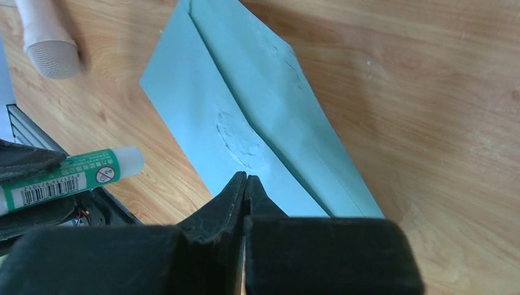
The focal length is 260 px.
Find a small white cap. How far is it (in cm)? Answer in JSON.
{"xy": [129, 155], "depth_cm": 15.1}
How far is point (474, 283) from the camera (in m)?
0.135
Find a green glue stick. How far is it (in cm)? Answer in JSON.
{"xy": [89, 170], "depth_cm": 13.3}
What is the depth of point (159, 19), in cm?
22.0
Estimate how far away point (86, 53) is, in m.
0.308
